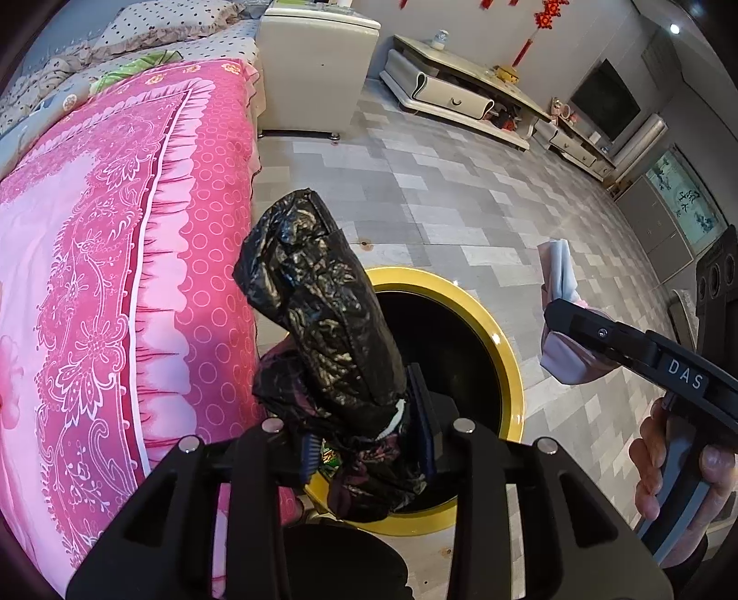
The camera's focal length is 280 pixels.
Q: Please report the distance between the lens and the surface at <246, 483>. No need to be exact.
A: 5 centimeters.
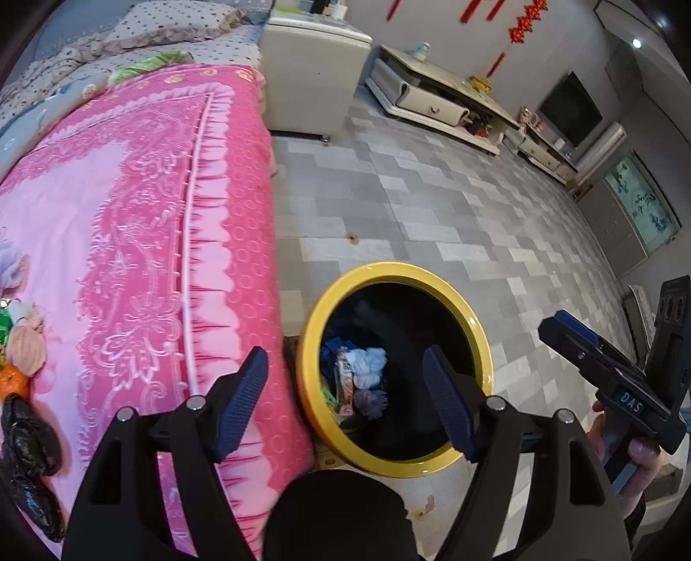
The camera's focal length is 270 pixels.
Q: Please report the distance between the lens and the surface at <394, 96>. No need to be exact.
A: 153 centimeters.
